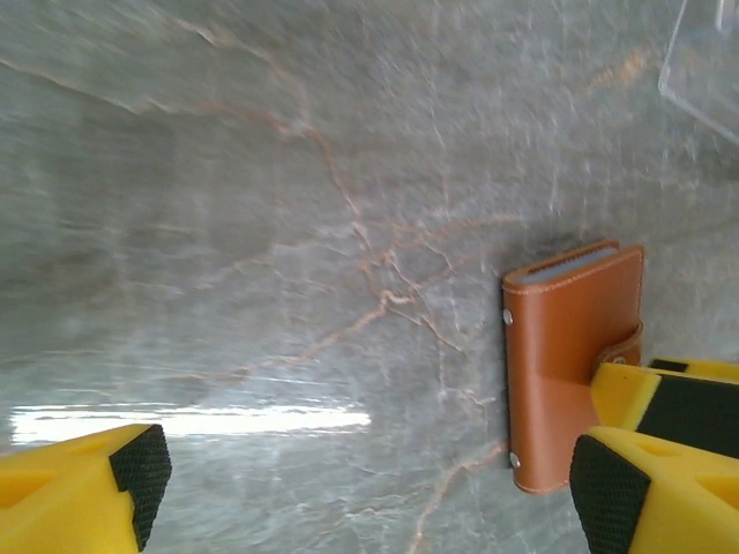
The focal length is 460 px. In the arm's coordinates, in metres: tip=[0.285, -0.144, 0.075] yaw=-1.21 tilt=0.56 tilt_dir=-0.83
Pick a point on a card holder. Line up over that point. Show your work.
Card holder: at (572, 358)
Where the gripper would land: (271, 341)
Gap right in the picture ≈ 0.126 m
Gap up in the picture ≈ -0.028 m
Picture right, in the arm's axes = (cos(yaw), sin(yaw)) = (cos(-1.21), sin(-1.21)) = (0.353, -0.936)
Picture up, in the arm's axes = (-sin(yaw), cos(yaw)) = (0.936, 0.353)
Move = gap right * picture right + gap up * picture up = 0.126 * (0.353, -0.936) + (-0.028) * (0.936, 0.353) = (0.018, -0.128) m
Target = tip + move = (0.285, -0.144) + (0.018, -0.128) = (0.303, -0.272) m
Length of the move = sqrt(0.018^2 + (-0.128)^2) = 0.129 m
Lined up before the move (within 0.02 m)? 0.129 >= 0.02, so no
